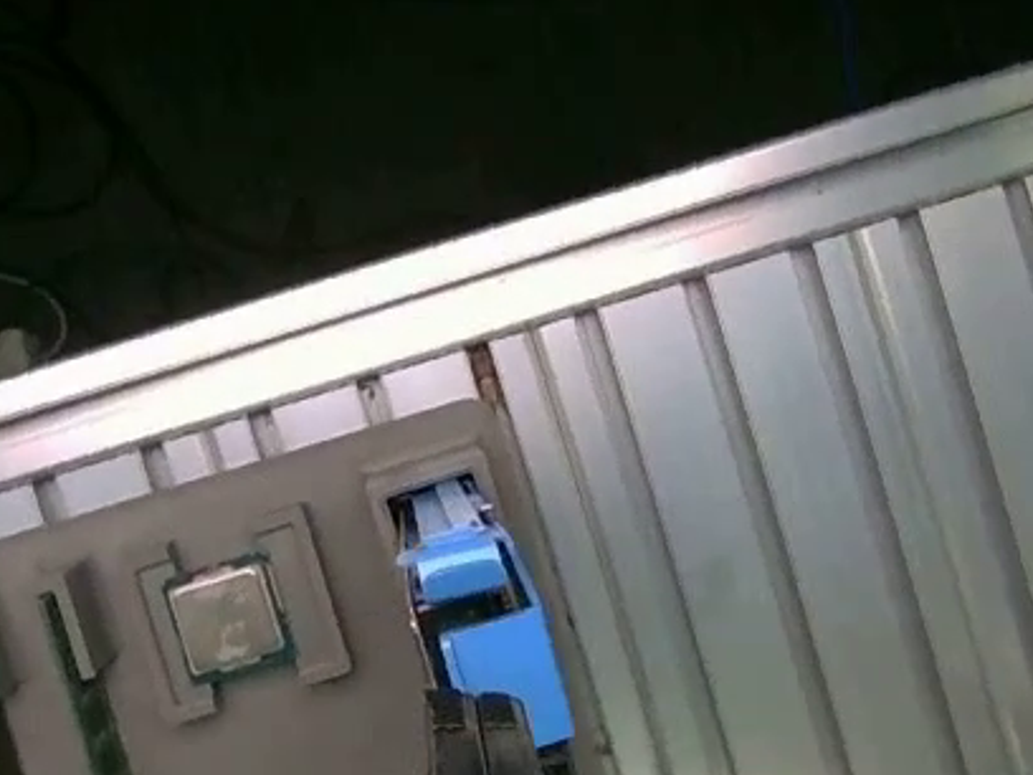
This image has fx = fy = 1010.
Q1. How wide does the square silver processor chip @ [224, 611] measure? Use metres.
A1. ~0.034 m.

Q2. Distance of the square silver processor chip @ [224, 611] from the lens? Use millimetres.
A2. ~331 mm.

